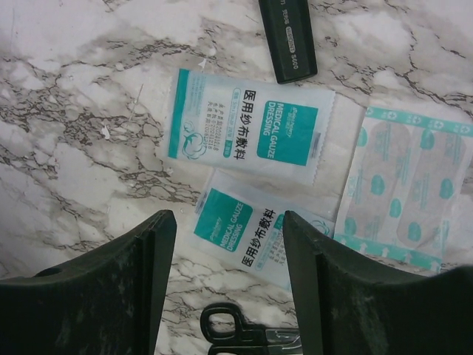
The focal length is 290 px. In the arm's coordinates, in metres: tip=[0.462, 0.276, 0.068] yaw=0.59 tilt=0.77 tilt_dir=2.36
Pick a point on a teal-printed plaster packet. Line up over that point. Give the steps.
Teal-printed plaster packet: pixel (411, 160)
Where the gripper would land: (244, 200)
Error right in the picture ≈ 0.102 m
Error up in the picture ≈ 0.025 m
Picture right, in the arm's axes = (cos(yaw), sin(yaw)) = (cos(0.59), sin(0.59)) = (0.831, 0.556)
Picture up, in the arm's axes = (-sin(yaw), cos(yaw)) = (-0.556, 0.831)
Move = error right × picture right + error up × picture up = 0.102 × (0.831, 0.556) + 0.025 × (-0.556, 0.831) = (0.071, 0.077) m
Target = tip + move = (0.462, 0.276) + (0.071, 0.077) = (0.533, 0.353) m
Distance to move = √(0.071² + 0.077²) = 0.105 m
Already lined up (within 0.02 m)? 0.105 ≥ 0.02, so no
